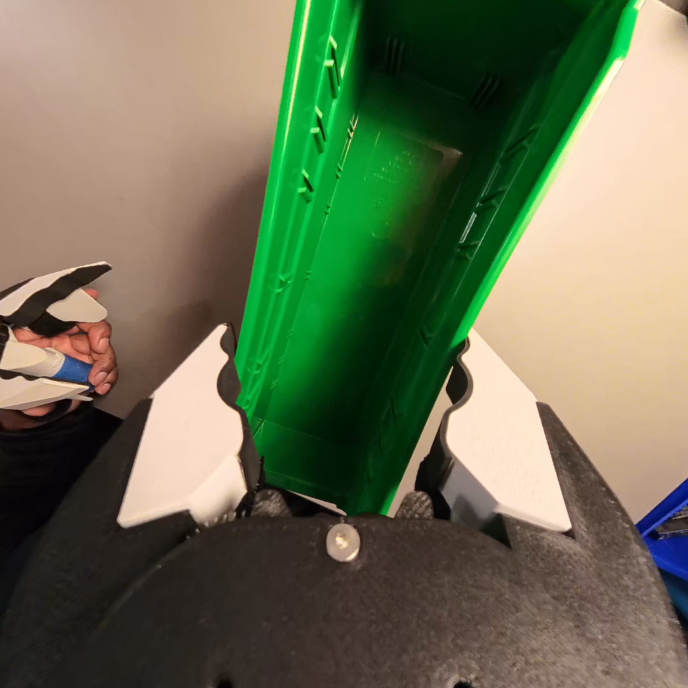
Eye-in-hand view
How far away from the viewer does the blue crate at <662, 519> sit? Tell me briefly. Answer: Depth: 338 mm.
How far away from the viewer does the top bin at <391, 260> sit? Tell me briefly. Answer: Depth: 195 mm.
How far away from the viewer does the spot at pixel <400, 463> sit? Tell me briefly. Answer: Depth: 141 mm.
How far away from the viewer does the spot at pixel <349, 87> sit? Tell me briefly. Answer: Depth: 146 mm.
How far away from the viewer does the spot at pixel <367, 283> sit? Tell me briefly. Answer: Depth: 200 mm.
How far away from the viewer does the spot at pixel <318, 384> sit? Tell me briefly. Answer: Depth: 221 mm.
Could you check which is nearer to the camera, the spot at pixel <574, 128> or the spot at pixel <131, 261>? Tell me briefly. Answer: The spot at pixel <574, 128> is closer.
